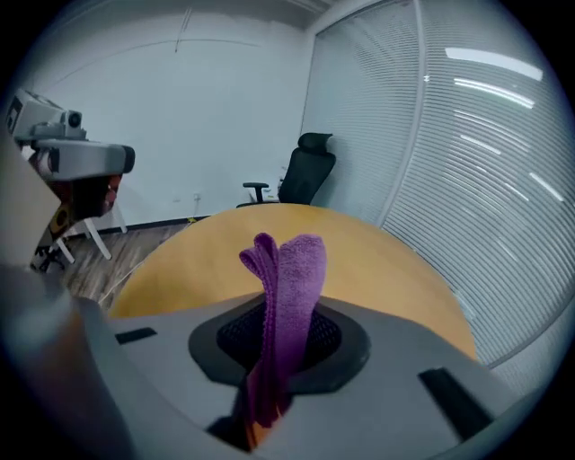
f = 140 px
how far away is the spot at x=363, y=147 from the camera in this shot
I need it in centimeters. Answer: about 78.9 centimeters
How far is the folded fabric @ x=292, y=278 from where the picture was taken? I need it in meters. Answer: about 0.078 meters
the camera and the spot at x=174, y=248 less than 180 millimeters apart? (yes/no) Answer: no
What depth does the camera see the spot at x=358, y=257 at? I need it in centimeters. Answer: about 41.7 centimeters
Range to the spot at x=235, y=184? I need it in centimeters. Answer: about 165.6 centimeters
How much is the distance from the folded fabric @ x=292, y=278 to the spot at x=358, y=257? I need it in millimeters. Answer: about 418 millimeters
